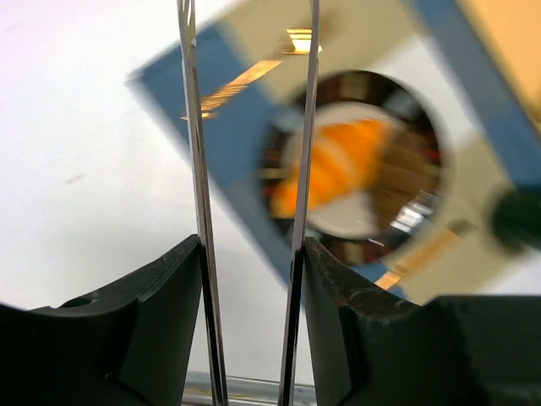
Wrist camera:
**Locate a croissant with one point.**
(334, 165)

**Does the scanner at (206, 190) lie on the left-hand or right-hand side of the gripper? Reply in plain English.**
I can't spot any scanner.

